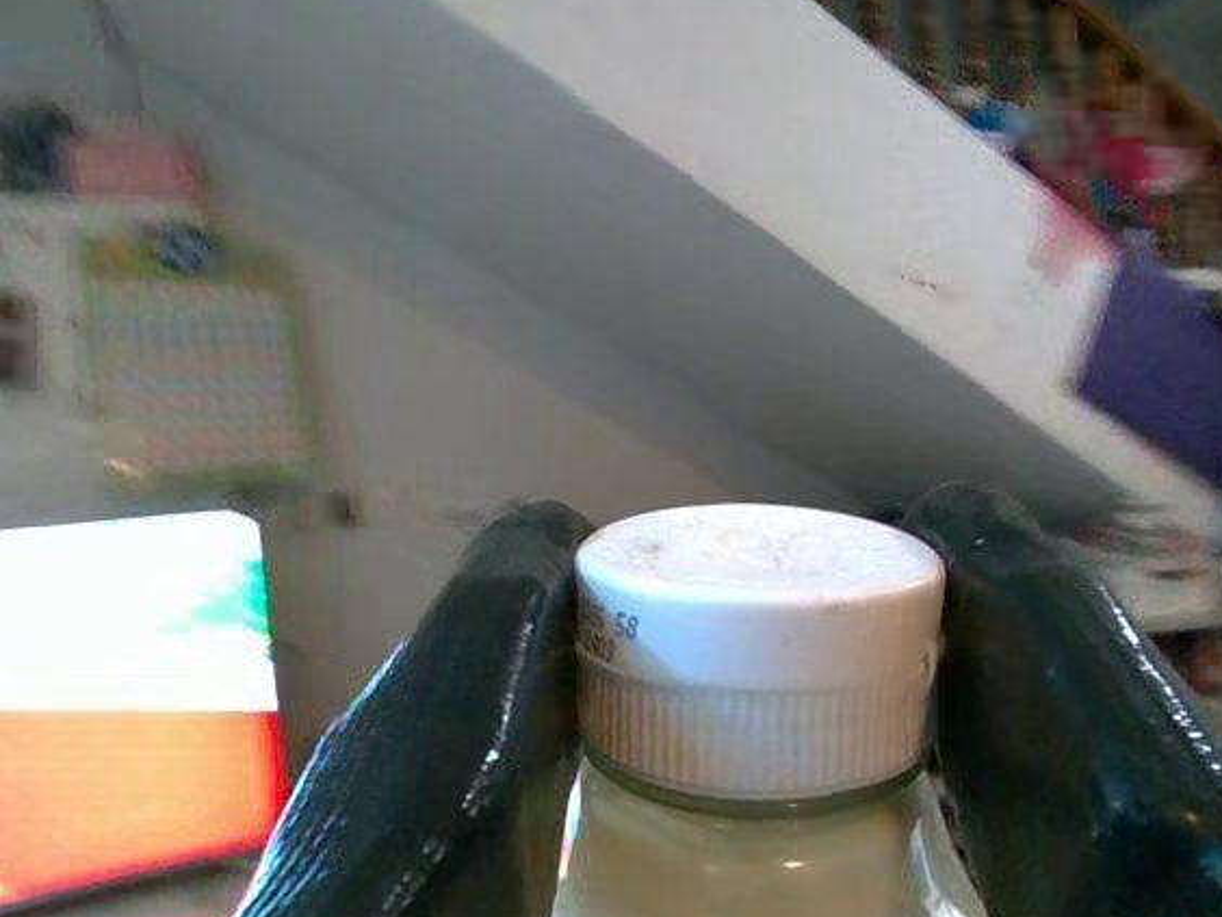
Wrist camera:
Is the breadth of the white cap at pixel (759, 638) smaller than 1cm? No
